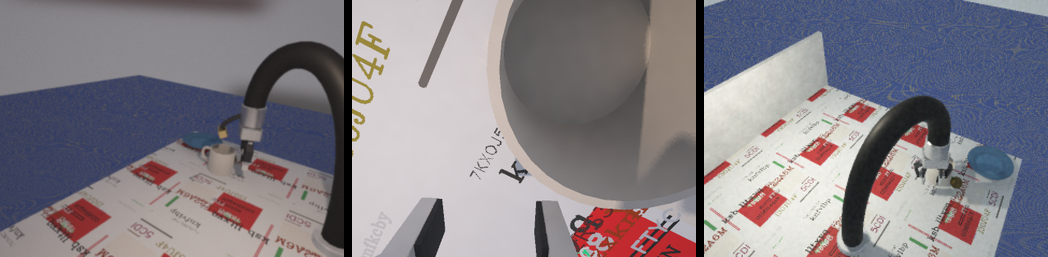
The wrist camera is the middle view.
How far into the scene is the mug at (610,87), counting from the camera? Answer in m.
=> about 0.14 m
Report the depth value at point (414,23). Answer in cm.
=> about 12 cm
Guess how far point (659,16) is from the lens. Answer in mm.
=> about 118 mm
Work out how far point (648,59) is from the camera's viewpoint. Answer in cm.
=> about 13 cm
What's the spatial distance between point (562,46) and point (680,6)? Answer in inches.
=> about 2 in
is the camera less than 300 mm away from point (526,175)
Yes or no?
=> yes
